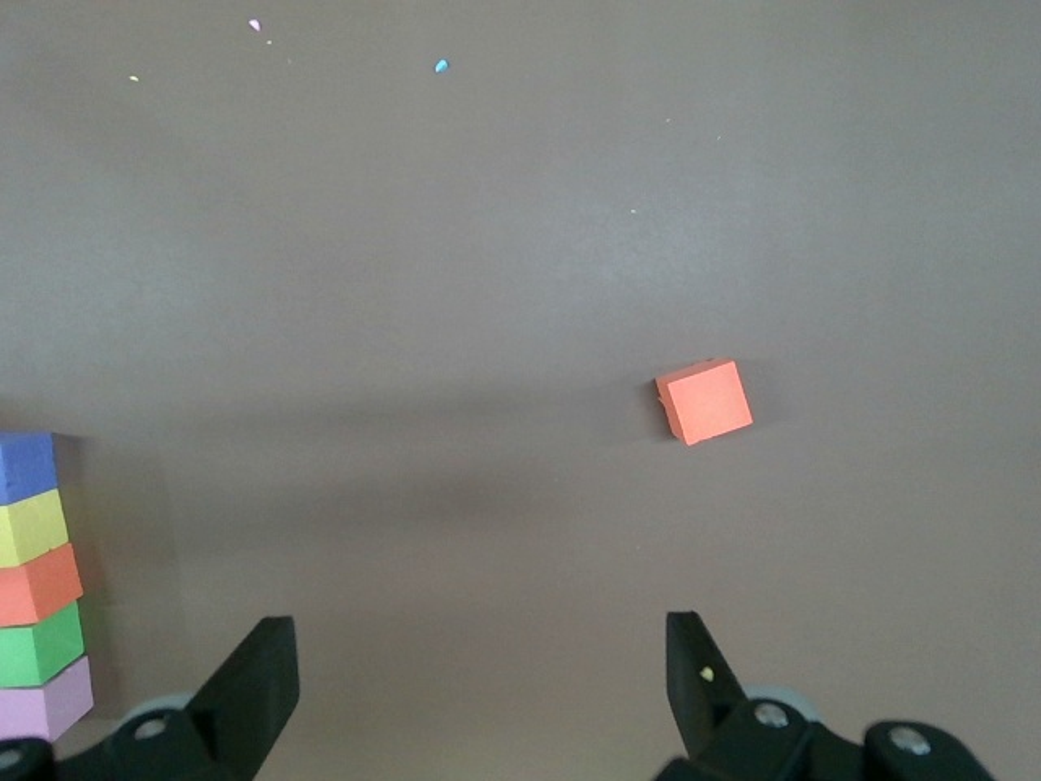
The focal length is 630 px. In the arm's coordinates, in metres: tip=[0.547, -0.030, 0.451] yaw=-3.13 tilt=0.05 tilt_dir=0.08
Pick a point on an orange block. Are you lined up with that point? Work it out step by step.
Orange block: pixel (703, 394)
Spot straight below the gripper: (533, 398)
Gap right in the image ≈ 0.152 m
Gap up in the image ≈ 0.008 m
Image right, in the arm's axes = (cos(yaw), sin(yaw)) = (cos(-3.13), sin(-3.13)) = (-1.000, -0.012)
Image up, in the arm's axes = (-sin(yaw), cos(yaw)) = (0.012, -1.000)
Move = gap right * image right + gap up * image up = 0.152 * (-1.000, -0.012) + 0.008 * (0.012, -1.000) = (-0.152, -0.010) m
New position = tip + move = (0.547, -0.030) + (-0.152, -0.010) = (0.395, -0.040) m
Distance to move = sqrt((-0.152)^2 + (-0.010)^2) = 0.152 m
Lined up (within 0.02 m)? 0.152 >= 0.02, so no
